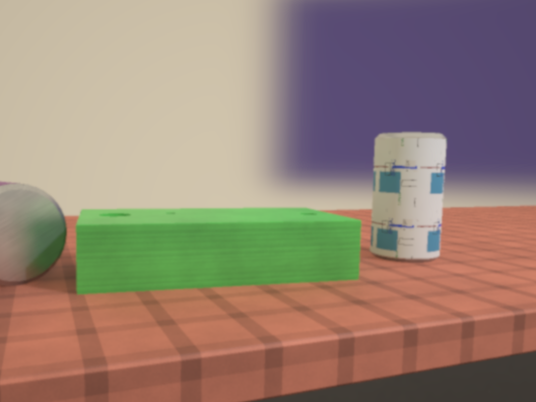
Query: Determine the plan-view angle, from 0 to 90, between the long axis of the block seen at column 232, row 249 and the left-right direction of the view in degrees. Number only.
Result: 19
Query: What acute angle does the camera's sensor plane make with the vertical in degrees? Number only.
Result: 4
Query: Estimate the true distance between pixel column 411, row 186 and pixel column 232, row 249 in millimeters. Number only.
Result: 196
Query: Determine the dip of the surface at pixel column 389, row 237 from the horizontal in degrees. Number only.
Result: 90
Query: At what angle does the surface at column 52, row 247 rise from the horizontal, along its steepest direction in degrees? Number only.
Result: 90
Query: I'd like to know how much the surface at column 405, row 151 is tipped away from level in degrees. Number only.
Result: 90
